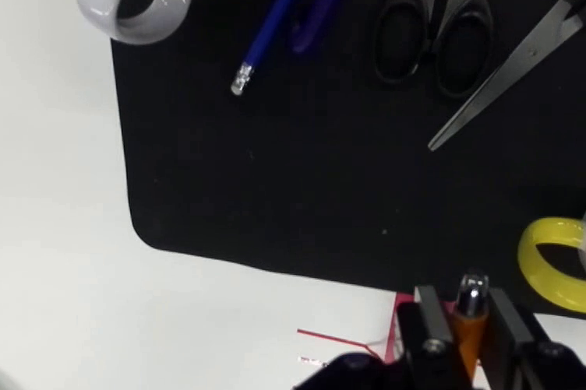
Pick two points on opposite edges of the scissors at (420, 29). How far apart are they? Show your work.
Actual size: about 5.9 cm
Edge pixels: (376, 20), (490, 44)
Size in the image = sqrt((490 - 376)^2 + (44 - 20)^2) = 116 px
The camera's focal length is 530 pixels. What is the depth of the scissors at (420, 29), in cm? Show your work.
Depth = focal length * actual size / size in the image = 530 * 5.9 / 116 = 27.0 cm
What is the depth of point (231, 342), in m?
0.395
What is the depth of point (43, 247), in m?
0.385
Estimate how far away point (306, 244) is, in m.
0.342
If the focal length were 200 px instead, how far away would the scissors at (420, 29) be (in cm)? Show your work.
Depth = focal length * actual size / size in the image = 200 * 5.9 / 116 = 10.2 cm
